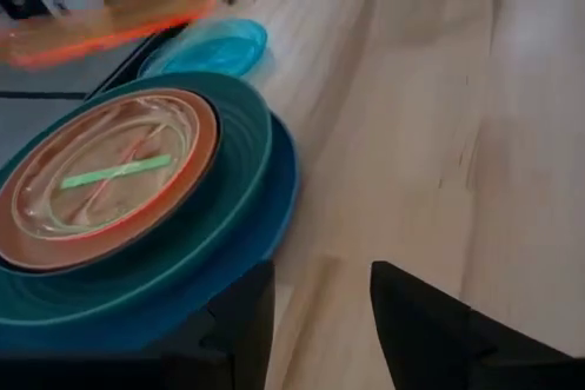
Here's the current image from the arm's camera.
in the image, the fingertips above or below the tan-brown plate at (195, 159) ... below
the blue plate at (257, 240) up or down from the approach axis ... down
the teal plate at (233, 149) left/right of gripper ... left
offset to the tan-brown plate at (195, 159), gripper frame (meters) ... left 0.082, up 0.000 and forward 0.173
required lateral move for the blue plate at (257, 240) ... left
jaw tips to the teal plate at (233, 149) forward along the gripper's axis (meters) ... 0.191
